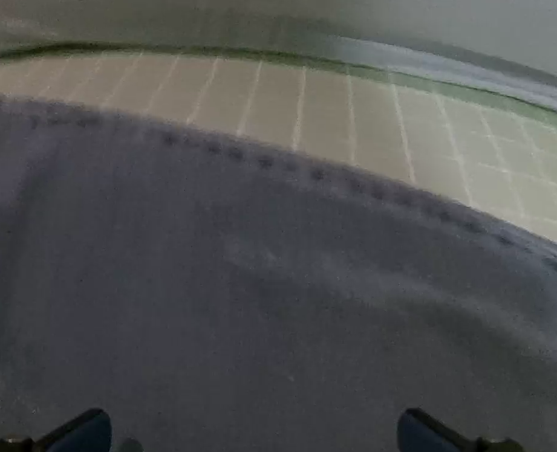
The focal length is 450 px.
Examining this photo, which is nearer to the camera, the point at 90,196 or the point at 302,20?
the point at 90,196

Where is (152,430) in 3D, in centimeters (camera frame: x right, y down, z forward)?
(-4.6, 7.4, 14.8)

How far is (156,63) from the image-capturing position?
0.366 metres

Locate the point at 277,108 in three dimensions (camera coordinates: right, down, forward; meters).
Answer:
(0.000, -0.085, 0.316)

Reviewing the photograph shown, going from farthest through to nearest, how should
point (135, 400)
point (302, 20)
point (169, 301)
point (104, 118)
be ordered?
point (302, 20) → point (104, 118) → point (169, 301) → point (135, 400)

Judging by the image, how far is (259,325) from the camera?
0.603ft

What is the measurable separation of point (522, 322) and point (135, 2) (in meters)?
0.364

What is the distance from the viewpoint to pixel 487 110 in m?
0.343

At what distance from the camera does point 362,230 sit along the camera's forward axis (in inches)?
8.90

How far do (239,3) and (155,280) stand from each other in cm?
24.2

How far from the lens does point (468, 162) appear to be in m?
0.288

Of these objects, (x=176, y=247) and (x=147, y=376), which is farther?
(x=176, y=247)

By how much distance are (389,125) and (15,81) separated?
13.04 inches

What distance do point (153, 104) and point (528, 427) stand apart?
307 mm

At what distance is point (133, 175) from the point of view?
246 mm

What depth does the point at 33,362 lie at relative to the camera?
0.163 m

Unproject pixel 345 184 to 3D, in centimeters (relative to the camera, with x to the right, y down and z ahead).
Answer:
(3.7, -2.4, 24.8)

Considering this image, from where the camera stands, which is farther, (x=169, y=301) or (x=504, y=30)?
(x=504, y=30)

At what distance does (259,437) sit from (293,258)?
0.088 m

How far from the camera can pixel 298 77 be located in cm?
35.1

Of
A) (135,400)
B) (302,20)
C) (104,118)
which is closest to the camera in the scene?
(135,400)

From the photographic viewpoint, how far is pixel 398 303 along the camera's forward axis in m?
0.196

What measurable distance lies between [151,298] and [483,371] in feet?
0.485
